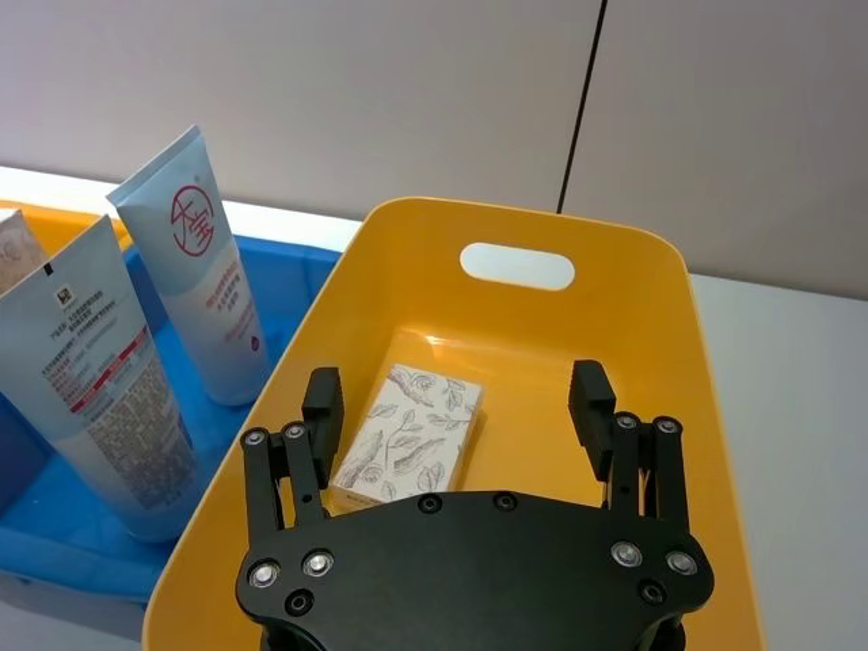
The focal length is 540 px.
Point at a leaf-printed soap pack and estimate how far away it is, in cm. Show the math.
Pixel: (408, 448)
Opposite edges: (359, 431), (460, 461)
Size in the image = √((460 - 359)² + (461 - 431)²) = 105 px
Real size ≈ 6.4 cm
Depth = focal length · real size / size in the image = 540 · 6.4 / 105 = 32.9 cm
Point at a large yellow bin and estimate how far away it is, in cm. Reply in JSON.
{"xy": [399, 301], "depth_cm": 39.9}
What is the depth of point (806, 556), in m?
0.324
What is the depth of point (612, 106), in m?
0.418
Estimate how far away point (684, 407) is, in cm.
25.8
